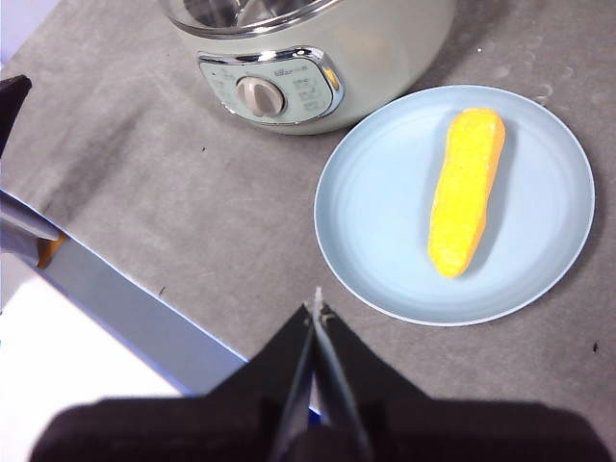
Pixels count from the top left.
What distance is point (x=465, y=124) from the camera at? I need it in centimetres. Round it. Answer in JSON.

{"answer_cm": 33}

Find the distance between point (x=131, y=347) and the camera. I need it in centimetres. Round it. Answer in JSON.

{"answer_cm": 41}

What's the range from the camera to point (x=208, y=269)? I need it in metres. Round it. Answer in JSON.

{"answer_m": 0.40}

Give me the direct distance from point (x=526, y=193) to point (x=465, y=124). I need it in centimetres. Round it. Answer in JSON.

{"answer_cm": 7}

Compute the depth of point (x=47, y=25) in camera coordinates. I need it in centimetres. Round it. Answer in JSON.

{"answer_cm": 72}

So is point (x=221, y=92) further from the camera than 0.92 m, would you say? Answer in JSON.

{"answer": false}

